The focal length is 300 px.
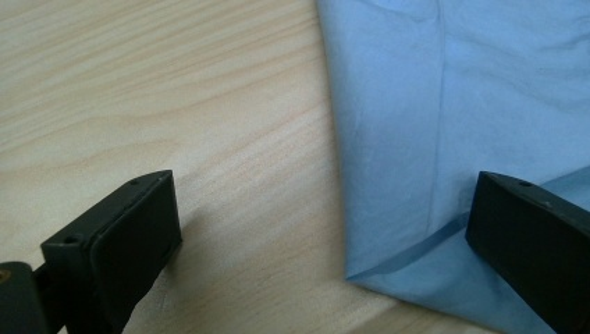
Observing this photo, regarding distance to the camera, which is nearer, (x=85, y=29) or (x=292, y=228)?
(x=292, y=228)

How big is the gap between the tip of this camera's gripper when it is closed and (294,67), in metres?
0.054

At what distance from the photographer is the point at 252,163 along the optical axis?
110mm

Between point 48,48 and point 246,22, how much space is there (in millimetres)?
90

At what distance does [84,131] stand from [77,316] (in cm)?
8.2

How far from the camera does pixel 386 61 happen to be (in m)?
0.111

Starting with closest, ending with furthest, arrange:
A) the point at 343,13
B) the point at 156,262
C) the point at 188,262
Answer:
1. the point at 156,262
2. the point at 188,262
3. the point at 343,13

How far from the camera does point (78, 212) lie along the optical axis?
0.101 meters

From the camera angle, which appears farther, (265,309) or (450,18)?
(450,18)

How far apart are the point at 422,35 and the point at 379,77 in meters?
0.034

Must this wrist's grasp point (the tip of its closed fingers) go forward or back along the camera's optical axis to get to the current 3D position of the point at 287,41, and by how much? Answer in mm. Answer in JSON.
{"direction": "forward", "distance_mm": 25}

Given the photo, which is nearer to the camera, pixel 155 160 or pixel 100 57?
pixel 155 160

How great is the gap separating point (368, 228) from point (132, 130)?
0.094m

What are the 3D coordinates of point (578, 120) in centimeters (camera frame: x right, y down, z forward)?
(9.9, -1.6, 10.4)

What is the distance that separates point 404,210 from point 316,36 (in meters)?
0.091

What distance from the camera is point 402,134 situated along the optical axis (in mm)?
99

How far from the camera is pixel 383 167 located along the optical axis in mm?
95

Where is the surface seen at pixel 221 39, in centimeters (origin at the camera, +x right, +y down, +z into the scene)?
(-3.3, -5.8, 13.8)

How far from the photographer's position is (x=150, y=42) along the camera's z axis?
13.7 centimetres

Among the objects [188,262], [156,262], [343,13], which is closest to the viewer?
[156,262]

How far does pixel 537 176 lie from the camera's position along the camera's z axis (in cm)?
9.7

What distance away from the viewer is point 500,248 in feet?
0.255

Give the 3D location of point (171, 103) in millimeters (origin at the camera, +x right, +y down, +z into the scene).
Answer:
(-49, -25, 121)

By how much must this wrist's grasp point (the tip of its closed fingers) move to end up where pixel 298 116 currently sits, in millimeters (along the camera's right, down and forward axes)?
(-9, -27, 7)

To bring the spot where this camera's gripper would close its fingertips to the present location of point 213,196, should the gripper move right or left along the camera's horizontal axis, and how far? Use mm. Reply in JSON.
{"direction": "left", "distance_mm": 38}

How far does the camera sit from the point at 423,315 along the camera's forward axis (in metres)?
0.079
